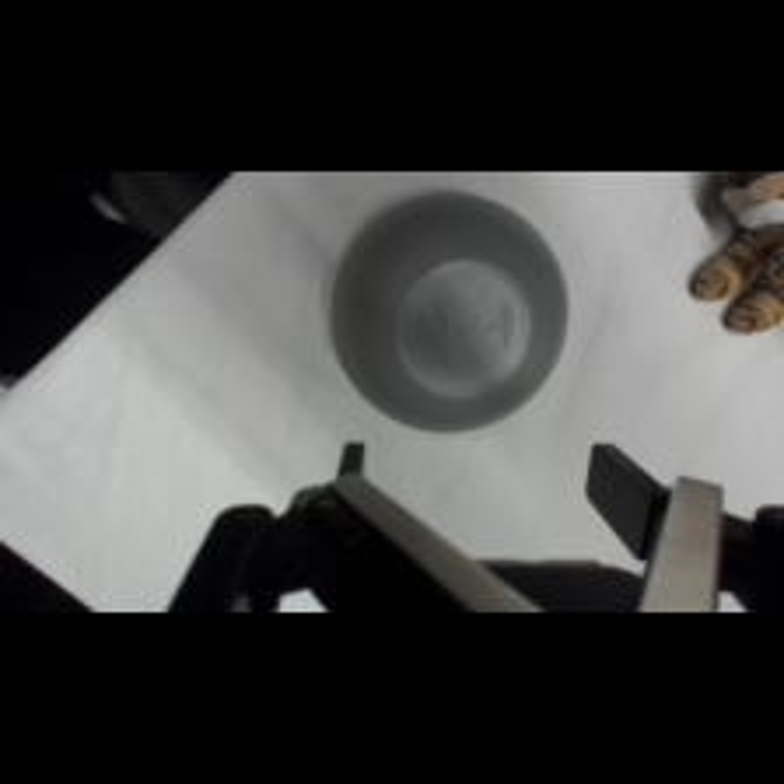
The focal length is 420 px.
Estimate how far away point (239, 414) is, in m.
0.335
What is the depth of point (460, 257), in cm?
26.1
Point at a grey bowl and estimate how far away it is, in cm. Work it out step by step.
Pixel: (449, 313)
Edges: (334, 313), (565, 313)
Apparent span = 565 - 334 = 231 px
Actual span ≈ 15.4 cm
Distance = focal length × actual span / apparent span = 420 × 15.4 / 231 = 28.0 cm
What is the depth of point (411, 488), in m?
0.359
